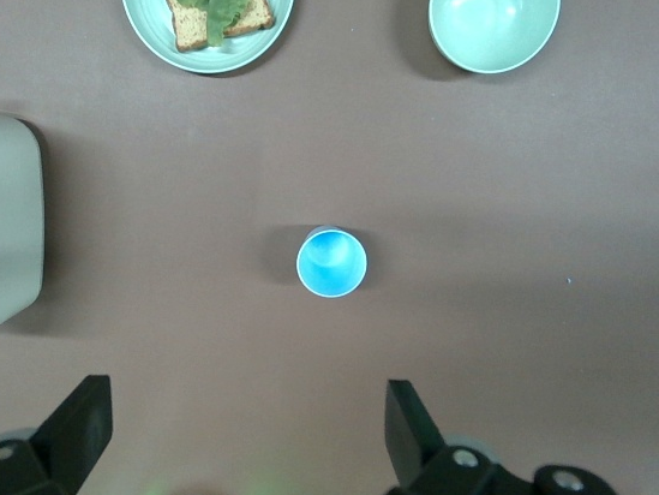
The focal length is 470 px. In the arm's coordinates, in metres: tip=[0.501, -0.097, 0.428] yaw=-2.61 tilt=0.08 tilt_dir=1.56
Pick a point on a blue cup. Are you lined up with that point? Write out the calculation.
Blue cup: pixel (331, 262)
Going straight down, the gripper lands at: (284, 224)
Gap right in the image ≈ 0.059 m
Gap up in the image ≈ -0.048 m
Image right, in the arm's axes = (cos(yaw), sin(yaw)) = (cos(-2.61), sin(-2.61)) = (-0.862, -0.507)
Image up, in the arm's axes = (-sin(yaw), cos(yaw)) = (0.507, -0.862)
Move = gap right · image right + gap up · image up = 0.059 · (-0.862, -0.507) + (-0.048) · (0.507, -0.862) = (-0.075, 0.011) m
Goal = tip + move = (0.501, -0.097) + (-0.075, 0.011) = (0.426, -0.086) m
Distance to move = √((-0.075)² + 0.011²) = 0.076 m
Lined up (within 0.02 m)? 0.076 ≥ 0.02, so no
